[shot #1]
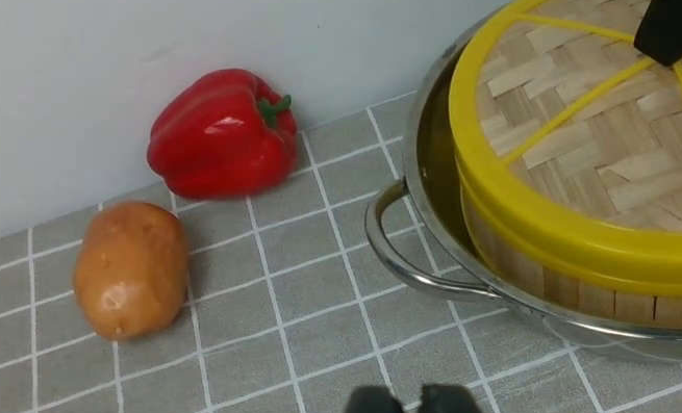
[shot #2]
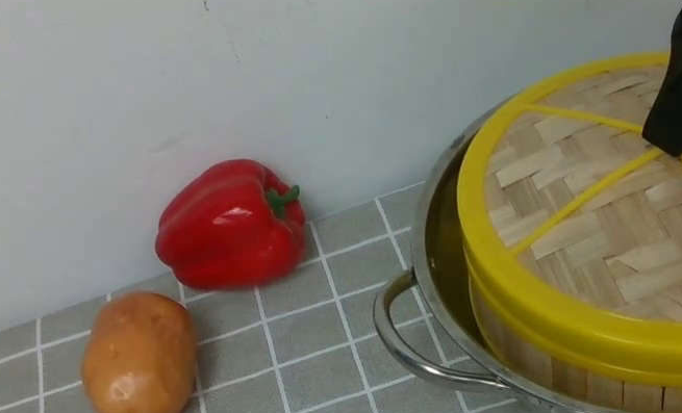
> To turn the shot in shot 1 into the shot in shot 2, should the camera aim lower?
no
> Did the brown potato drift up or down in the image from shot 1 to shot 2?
down
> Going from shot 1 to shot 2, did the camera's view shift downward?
no
